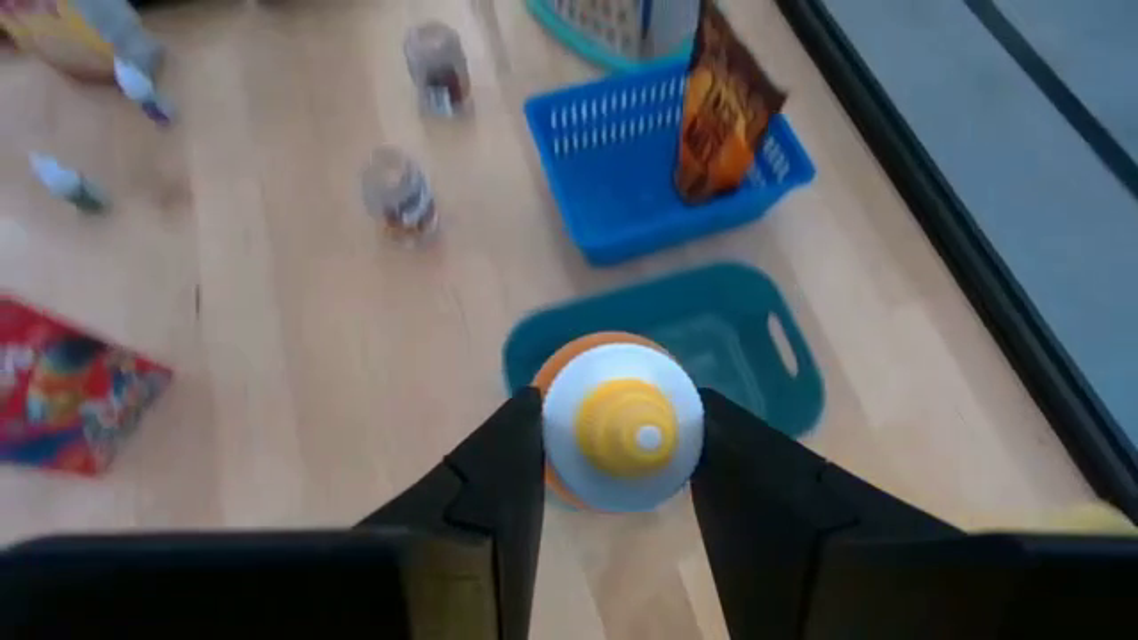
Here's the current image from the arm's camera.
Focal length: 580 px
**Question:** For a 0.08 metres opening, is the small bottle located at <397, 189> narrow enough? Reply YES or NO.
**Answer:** YES.

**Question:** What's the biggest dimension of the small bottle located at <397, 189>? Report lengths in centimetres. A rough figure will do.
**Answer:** Around 6 centimetres.

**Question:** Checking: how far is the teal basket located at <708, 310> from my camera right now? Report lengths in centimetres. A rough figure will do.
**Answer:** Around 36 centimetres.

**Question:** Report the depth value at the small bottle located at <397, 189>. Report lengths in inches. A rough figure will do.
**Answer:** Around 14 inches.

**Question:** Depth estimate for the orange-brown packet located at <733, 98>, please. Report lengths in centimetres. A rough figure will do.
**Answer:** Around 32 centimetres.

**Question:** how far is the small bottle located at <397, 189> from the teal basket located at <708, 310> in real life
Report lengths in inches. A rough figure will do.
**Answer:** Around 8 inches.

